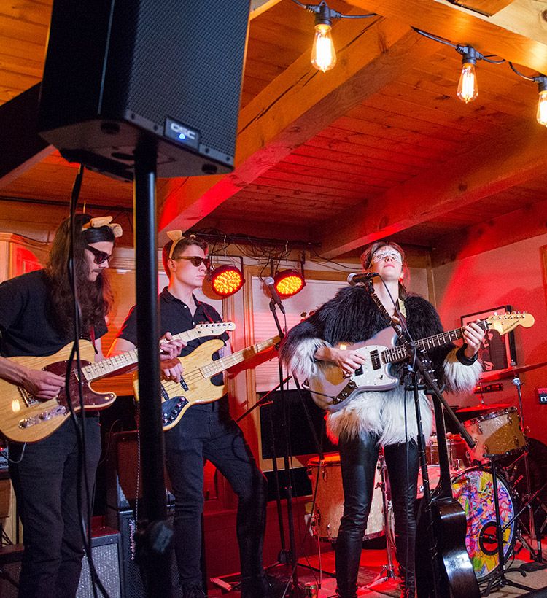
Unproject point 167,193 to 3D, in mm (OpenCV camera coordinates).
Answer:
(-814, -809, 4406)

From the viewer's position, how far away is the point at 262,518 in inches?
125

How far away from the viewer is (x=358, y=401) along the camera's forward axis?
119 inches

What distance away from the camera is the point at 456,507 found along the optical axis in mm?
2633

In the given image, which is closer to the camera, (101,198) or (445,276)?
(101,198)

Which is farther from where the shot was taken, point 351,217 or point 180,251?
point 351,217

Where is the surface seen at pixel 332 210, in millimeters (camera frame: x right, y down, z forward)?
(562, -838, 5430)

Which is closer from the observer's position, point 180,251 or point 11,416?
point 11,416

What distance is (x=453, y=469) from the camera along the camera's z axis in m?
4.14

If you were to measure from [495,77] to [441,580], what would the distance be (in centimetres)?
269

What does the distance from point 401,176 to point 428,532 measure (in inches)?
117

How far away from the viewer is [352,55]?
2629 millimetres

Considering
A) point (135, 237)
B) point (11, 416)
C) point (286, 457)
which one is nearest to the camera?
point (135, 237)

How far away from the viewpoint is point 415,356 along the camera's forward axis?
2562 mm

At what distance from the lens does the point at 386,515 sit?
153 inches

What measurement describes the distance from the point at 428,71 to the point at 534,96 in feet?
2.65

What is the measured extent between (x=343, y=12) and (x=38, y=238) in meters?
3.10

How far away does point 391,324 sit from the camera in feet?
9.87

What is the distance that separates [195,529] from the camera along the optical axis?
116 inches

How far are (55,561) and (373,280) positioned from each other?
6.97ft

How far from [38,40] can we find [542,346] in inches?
184

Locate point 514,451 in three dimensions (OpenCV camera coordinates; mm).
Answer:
(1652, 1042, 3936)

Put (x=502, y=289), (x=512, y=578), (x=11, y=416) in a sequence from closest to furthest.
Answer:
(x=11, y=416)
(x=512, y=578)
(x=502, y=289)
